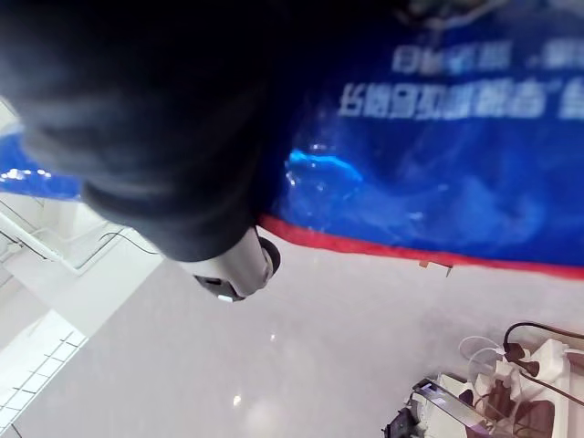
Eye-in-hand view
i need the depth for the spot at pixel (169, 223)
2.5 inches.
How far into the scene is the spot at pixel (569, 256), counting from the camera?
2.0 inches.
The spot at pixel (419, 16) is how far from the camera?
2.2 inches.
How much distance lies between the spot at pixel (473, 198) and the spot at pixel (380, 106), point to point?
1.1 inches.
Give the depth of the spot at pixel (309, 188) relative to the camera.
2.8 inches.
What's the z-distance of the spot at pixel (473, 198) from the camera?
2.3 inches.
